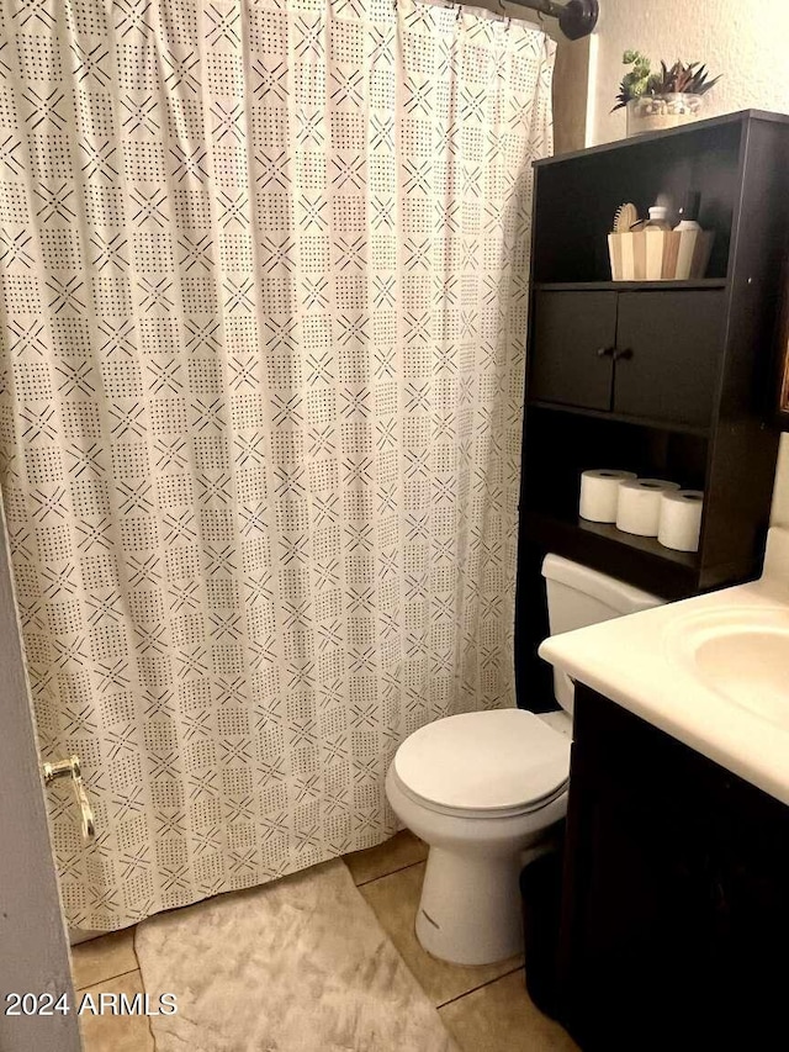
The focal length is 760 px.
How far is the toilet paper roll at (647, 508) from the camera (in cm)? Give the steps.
Opposite edges: (618, 487), (679, 487)
Physical span: about 13.4 cm
Span in pixels = 679 - 618 = 61 px
Distance from the camera = focal length * physical span / span in pixels = 760 * 13.4 / 61 = 167.0 cm
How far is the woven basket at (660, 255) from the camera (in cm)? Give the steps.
Opposite edges: (609, 255), (710, 253)
Physical span: about 20.3 cm
Span in pixels = sqrt((710 - 609)^2 + (255 - 253)^2) = 101 px
Distance from the camera = focal length * physical span / span in pixels = 760 * 20.3 / 101 = 152.8 cm
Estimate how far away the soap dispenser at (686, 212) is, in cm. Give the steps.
Opposite edges: (689, 191), (686, 229)
Physical span: about 8.1 cm
Span in pixels = sqrt((689 - 686)^2 + (229 - 191)^2) = 38 px
Distance from the camera = focal length * physical span / span in pixels = 760 * 8.1 / 38 = 162.0 cm
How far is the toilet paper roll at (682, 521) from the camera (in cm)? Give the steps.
Opposite edges: (679, 489), (680, 552)
Physical span: about 13.1 cm
Span in pixels = sqrt((680 - 679)^2 + (552 - 489)^2) = 63 px
Distance from the camera = focal length * physical span / span in pixels = 760 * 13.1 / 63 = 158.0 cm
